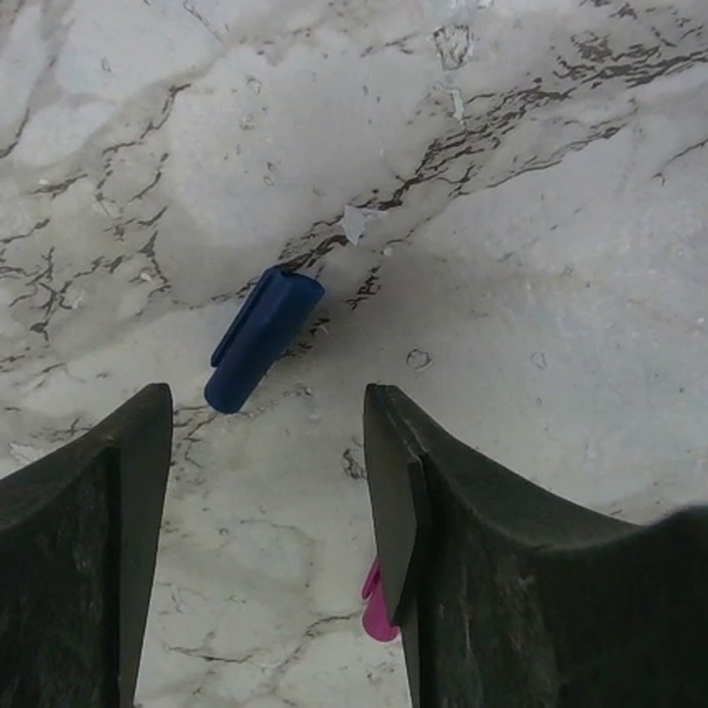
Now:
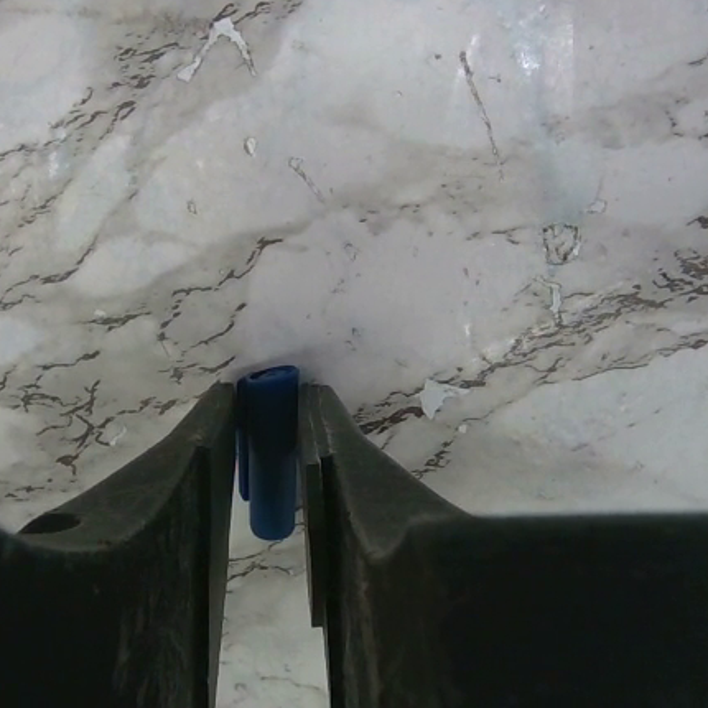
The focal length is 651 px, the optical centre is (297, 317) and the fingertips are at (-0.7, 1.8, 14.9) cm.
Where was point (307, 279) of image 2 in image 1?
[218, 120]
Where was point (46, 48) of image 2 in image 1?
out of view
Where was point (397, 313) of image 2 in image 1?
[307, 142]
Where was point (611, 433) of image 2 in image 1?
[535, 239]
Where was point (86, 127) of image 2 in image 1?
[2, 2]
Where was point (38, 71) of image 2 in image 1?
out of view
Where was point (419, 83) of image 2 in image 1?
out of view
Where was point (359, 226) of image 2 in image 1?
[258, 59]
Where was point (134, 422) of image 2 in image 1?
[89, 283]
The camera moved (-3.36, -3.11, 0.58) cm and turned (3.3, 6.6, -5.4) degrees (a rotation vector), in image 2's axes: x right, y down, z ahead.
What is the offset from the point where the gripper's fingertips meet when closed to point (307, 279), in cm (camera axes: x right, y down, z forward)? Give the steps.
Match in image 1: (218, 120)
Lens distortion: small
Corrected for the turn = (218, 120) rotated by (-3.3, -6.6, 5.4) degrees = (160, 147)
Disparity in x = 160 - 307 = -147 px
Pixels from centre = 160 - 297 = -137 px
Depth = (focal length × move right - pixels from centre × move ahead) / disparity = (651 × (-3.36) - (-137) × 0.58) / (-147) = (-2187.36 - (-79.46)) / (-147) = -2107.9 / (-147) = 14.3 cm
Right of the camera = (x - centre x) × depth / focal length = (307 - 297) × 14.3 / 651 = 0.2 cm
Down from the camera = (y - centre y) × depth / focal length = (279 - 317) × 14.3 / 651 = -0.8 cm
From the fingertips = (right, down, depth) - fingertips = (0.2, -0.8, 14.3) - (-0.7, 1.8, 14.9) = (0.9, -2.6, -0.6) cm
Would the fingertips close on that exact spot? no
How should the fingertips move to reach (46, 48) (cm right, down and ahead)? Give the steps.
Match in image 1: out of view, so can't triangulate
Depth ≈ 13.7 cm
Right of the camera = (x - centre x) × depth / focal length = (46 - 297) × 13.7 / 651 = -5.3 cm
Down from the camera = (y - centre y) × depth / focal length = (48 - 317) × 13.7 / 651 = -5.7 cm
From the fingertips = (right, down, depth) - fingertips = (-5.3, -5.7, 13.7) - (-0.7, 1.8, 14.9) = (-4.6, -7.5, -1.2) cm
Would the fingertips close on that exact spot? no
